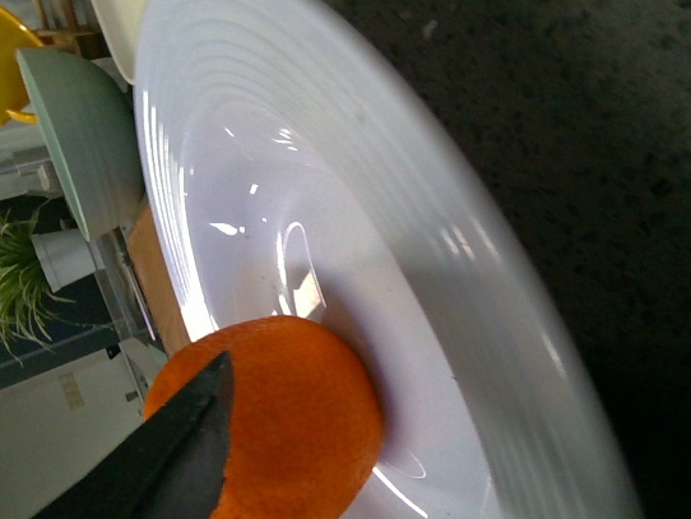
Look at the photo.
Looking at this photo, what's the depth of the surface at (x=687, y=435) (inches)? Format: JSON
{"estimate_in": 3.0}
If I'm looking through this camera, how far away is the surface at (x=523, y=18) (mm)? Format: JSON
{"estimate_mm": 75}
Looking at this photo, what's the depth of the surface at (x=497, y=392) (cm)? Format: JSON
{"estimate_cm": 6.4}
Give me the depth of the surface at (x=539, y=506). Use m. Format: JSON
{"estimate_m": 0.064}
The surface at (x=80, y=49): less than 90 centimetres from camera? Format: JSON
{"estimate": true}
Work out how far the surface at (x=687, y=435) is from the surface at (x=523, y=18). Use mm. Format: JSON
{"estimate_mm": 67}
